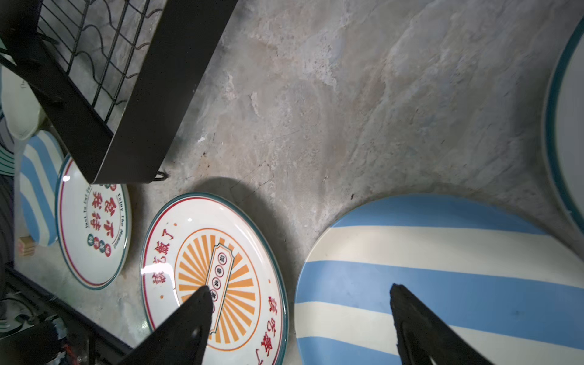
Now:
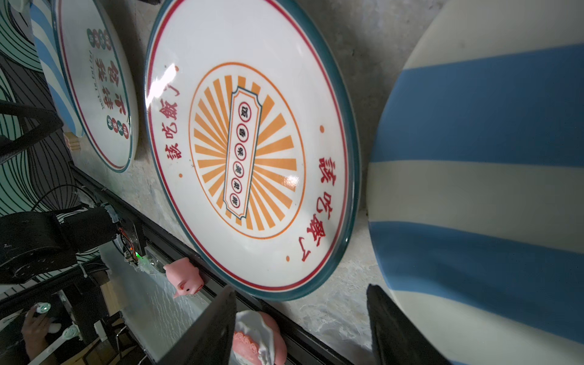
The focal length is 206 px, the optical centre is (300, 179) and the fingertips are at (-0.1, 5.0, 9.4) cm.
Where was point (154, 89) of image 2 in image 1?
[154, 234]
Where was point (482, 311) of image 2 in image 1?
out of view
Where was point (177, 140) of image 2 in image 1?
[164, 269]
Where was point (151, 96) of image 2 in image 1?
[150, 239]
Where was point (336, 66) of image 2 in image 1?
[271, 252]
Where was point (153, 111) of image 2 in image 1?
[149, 248]
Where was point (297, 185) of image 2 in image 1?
[255, 310]
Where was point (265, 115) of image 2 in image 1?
[236, 263]
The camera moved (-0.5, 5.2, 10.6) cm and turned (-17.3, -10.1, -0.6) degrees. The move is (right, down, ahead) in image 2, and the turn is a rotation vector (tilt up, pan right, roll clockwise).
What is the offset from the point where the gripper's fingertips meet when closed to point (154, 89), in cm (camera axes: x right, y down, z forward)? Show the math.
Match in image 1: (154, 234)
Lens distortion: small, but non-square pixels can throw off triangulation
Depth ≈ 17.4 cm
Right of the camera ≈ -12.4 cm
Down from the camera ≈ -7.2 cm
From the fingertips = (right, down, depth) − fingertips = (-12.4, -7.2, 17.4) − (-0.1, 5.0, 9.4) = (-12.3, -12.2, 8.0) cm
If I closed now, would that point be between the fingertips? no
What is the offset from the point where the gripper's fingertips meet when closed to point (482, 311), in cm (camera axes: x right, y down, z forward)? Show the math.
Match in image 1: out of view, so can't triangulate
Depth ≈ 9.7 cm
Right of the camera ≈ 8.6 cm
Down from the camera ≈ 5.8 cm
From the fingertips = (right, down, depth) − fingertips = (8.6, 5.8, 9.7) − (-0.1, 5.0, 9.4) = (8.7, 0.8, 0.3) cm
If I closed now, would that point be between the fingertips? no
